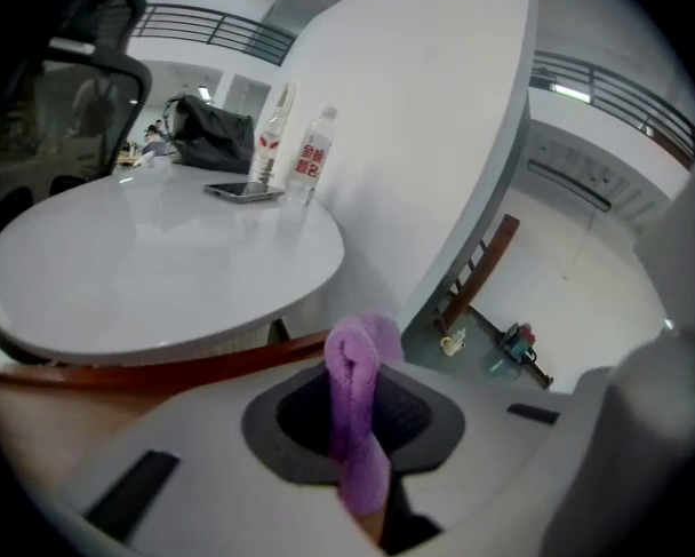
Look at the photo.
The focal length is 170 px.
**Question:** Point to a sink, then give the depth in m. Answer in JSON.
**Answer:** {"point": null, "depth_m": null}

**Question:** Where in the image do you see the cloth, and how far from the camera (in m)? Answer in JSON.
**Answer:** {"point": [360, 421], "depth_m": 0.088}

